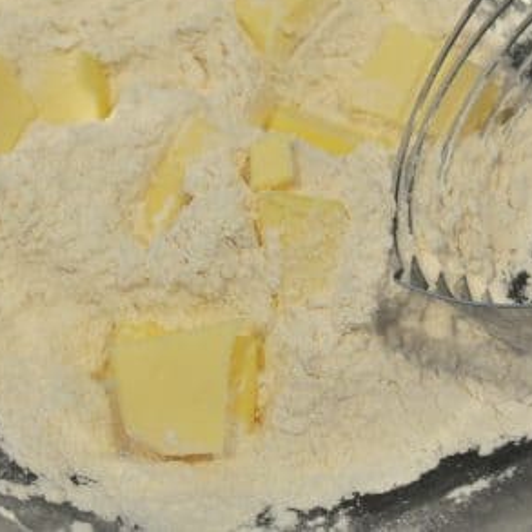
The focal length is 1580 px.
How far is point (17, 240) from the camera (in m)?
0.36
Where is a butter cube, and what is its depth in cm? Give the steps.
Position in the image: (184, 387)
Endpoints: (115, 398), (258, 373)
Apparent span = √((258 - 115)² + (398 - 373)²) = 145 px
Actual span ≈ 3.2 cm
Distance = focal length · actual span / apparent span = 1580 · 3.2 / 145 = 34.9 cm
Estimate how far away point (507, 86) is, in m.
0.39
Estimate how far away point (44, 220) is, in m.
0.36
